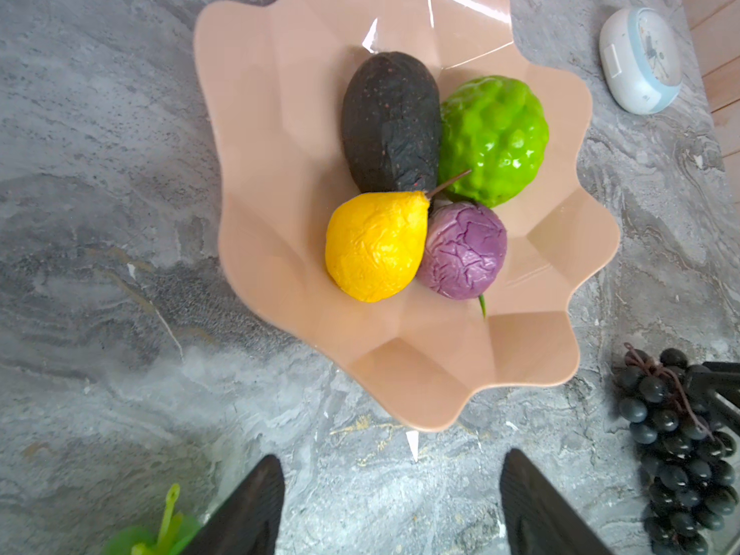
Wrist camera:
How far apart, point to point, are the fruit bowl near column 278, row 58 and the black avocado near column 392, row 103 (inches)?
~2.4 in
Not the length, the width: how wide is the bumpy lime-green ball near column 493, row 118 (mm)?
~59 mm
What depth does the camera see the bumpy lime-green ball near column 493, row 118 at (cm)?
~18.2 cm
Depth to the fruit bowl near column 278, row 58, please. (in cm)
~17.1 cm
